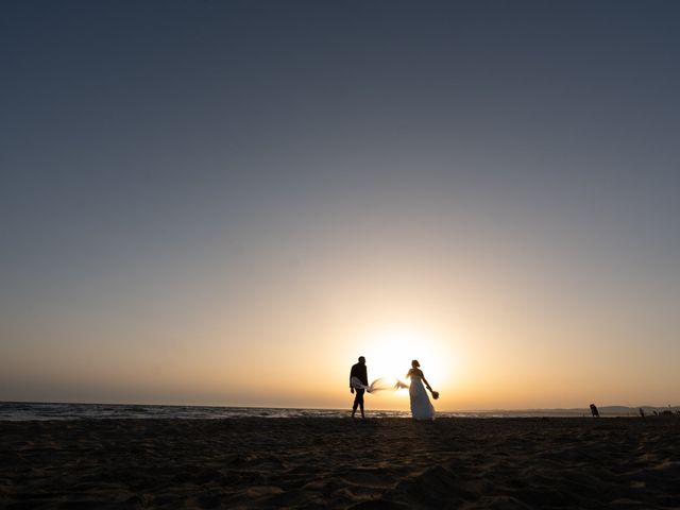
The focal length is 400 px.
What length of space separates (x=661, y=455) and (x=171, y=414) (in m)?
24.6

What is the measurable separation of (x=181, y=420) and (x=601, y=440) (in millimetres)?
12688

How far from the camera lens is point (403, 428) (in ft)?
36.8

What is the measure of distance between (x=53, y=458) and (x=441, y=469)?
5591mm

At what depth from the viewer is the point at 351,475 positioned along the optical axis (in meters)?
4.37

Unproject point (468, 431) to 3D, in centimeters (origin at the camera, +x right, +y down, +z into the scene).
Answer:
(324, 447, 1016)

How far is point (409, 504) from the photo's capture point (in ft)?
10.7

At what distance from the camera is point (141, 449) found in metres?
6.71

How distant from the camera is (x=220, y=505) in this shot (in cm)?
342

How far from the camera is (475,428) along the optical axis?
460 inches

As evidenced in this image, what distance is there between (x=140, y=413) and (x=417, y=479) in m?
28.3

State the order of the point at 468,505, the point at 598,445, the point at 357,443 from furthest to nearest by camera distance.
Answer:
the point at 357,443 → the point at 598,445 → the point at 468,505

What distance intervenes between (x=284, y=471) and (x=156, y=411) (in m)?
31.2

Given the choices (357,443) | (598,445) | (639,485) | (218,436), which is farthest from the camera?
(218,436)

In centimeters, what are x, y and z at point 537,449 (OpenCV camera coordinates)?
(291, 288, 593)

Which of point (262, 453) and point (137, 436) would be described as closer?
point (262, 453)

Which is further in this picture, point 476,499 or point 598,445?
point 598,445

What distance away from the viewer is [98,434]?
29.2ft

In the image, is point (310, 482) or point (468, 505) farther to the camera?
point (310, 482)

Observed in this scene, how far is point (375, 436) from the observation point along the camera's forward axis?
9.07 m

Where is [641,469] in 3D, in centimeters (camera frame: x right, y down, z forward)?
(329, 234, 438)

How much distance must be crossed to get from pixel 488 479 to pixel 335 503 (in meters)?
1.65

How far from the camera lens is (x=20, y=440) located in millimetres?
7516
